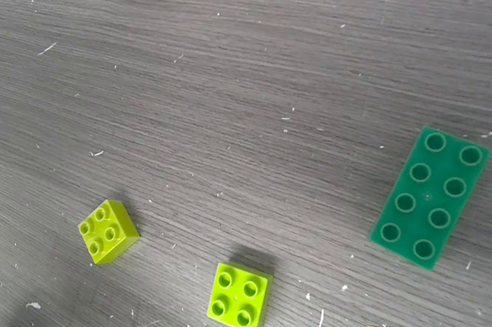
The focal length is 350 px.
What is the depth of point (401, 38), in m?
0.213
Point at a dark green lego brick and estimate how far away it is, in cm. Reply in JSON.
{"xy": [445, 164], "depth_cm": 17.7}
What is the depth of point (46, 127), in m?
0.323
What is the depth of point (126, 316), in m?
0.260
